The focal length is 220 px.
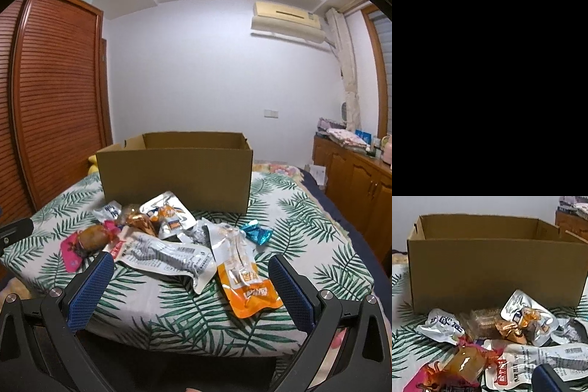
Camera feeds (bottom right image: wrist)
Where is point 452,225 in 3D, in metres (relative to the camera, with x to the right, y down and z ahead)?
(-0.085, -0.162, 0.511)

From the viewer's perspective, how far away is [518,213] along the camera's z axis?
2219 mm

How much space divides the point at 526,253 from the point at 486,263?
2.48 inches

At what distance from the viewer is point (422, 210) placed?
1.94m

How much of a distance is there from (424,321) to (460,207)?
1.92 metres

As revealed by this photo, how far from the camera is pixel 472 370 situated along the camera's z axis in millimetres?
219

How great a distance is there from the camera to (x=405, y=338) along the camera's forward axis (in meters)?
0.29

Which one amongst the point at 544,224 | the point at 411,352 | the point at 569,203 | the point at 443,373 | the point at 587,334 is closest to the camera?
the point at 443,373

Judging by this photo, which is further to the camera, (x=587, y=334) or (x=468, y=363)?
(x=587, y=334)

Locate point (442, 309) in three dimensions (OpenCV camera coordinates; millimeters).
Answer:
(-75, 24, 347)

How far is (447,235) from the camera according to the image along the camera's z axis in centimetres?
51.8

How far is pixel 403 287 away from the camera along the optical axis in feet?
1.39

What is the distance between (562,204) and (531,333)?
90.68 inches

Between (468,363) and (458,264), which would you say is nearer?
(468,363)

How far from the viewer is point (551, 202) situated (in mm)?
2247

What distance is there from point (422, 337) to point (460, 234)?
307 millimetres

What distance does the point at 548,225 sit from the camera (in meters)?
0.51

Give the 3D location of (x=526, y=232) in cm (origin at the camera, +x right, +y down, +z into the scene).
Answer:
(9.7, -15.6, 55.6)

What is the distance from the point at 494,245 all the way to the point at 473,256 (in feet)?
0.11

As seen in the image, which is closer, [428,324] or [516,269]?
[428,324]

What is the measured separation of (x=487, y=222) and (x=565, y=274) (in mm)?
250

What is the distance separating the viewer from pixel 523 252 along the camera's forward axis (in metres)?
0.33

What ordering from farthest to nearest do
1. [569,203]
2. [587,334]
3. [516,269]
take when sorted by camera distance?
[569,203], [516,269], [587,334]
